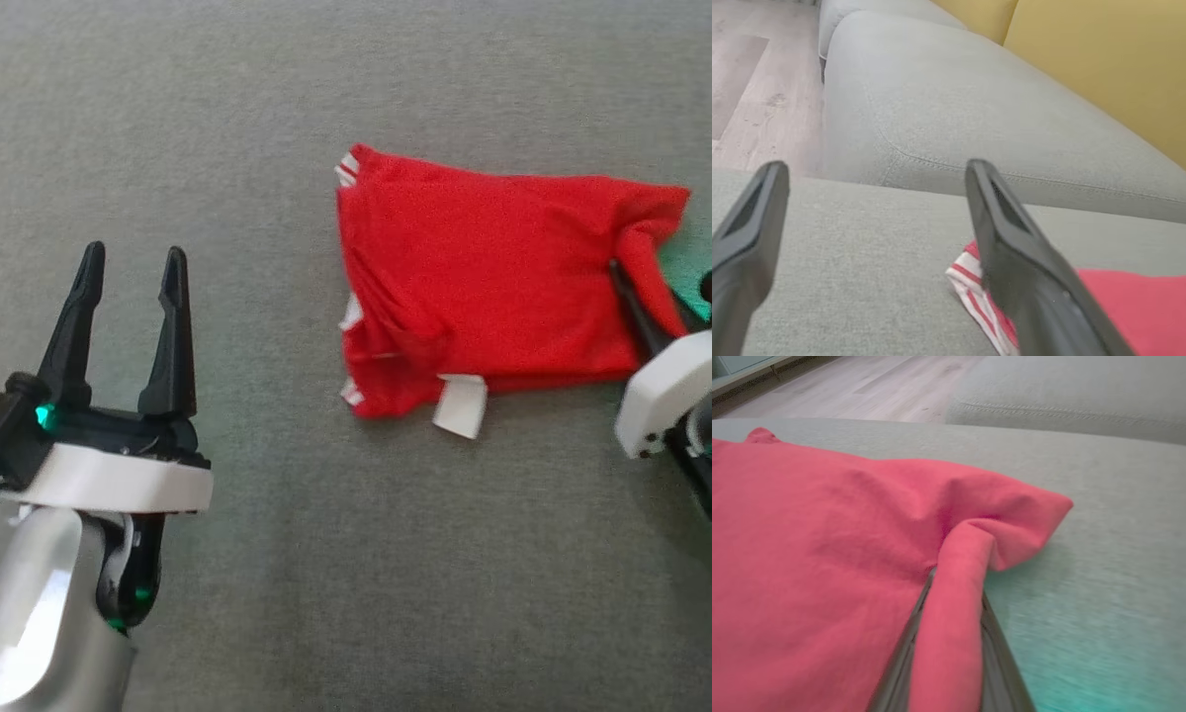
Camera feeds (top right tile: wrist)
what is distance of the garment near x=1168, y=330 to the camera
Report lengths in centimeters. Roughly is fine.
26 cm
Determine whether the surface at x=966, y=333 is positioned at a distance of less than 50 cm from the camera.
Yes
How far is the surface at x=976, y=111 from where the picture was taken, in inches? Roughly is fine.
28 in
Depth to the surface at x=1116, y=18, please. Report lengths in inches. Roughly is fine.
43 in
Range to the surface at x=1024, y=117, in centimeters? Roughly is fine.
73 cm
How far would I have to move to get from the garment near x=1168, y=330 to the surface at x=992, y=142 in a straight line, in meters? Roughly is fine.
0.40 m
